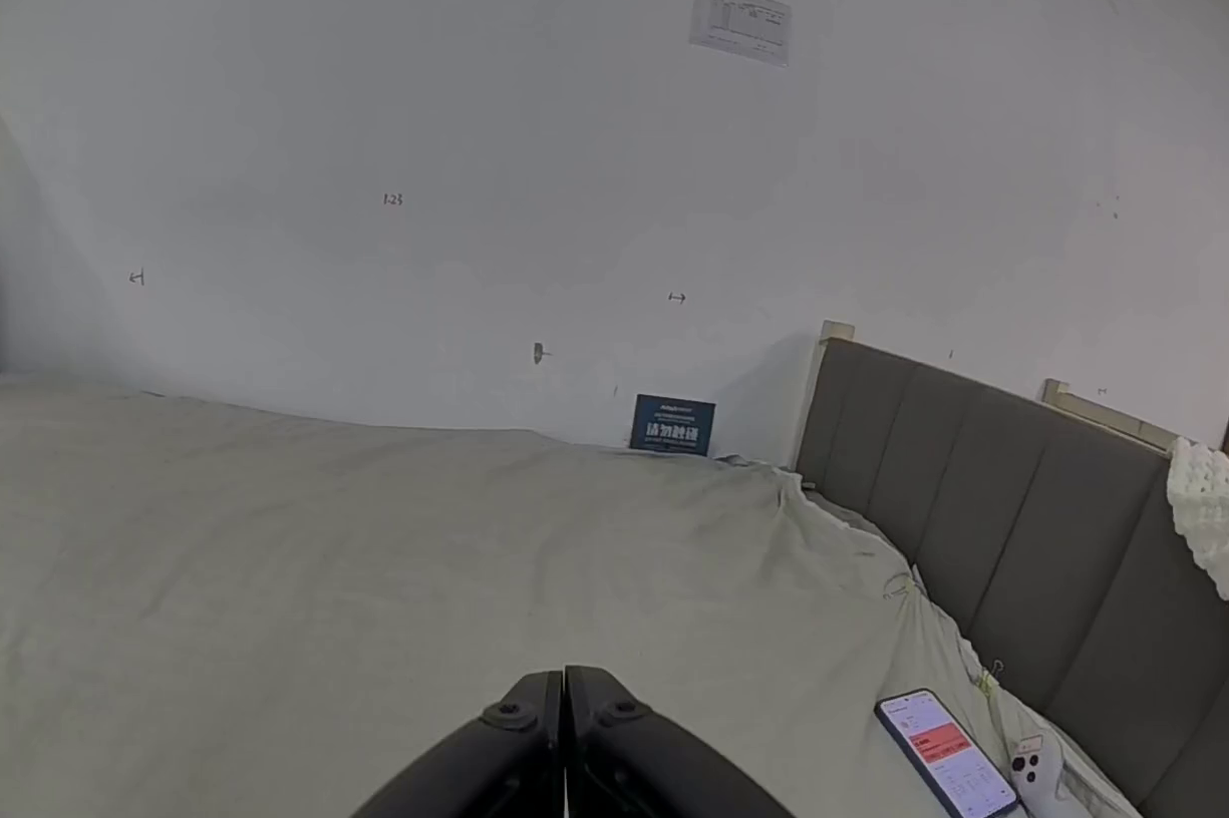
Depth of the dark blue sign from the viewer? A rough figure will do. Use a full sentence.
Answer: The range from the camera to the dark blue sign is 1237 millimeters.
